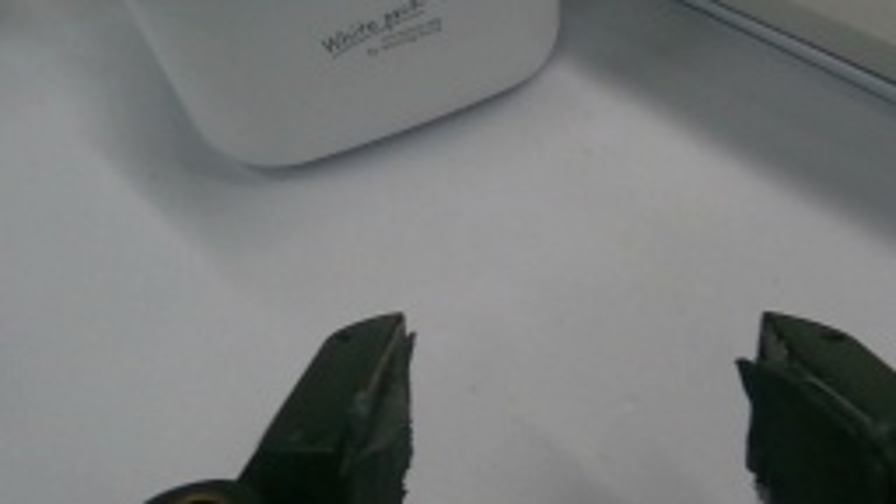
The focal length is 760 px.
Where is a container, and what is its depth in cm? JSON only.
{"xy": [341, 22], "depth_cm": 17.2}
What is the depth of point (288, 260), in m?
0.188
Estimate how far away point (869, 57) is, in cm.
20.0
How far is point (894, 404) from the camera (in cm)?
7.6
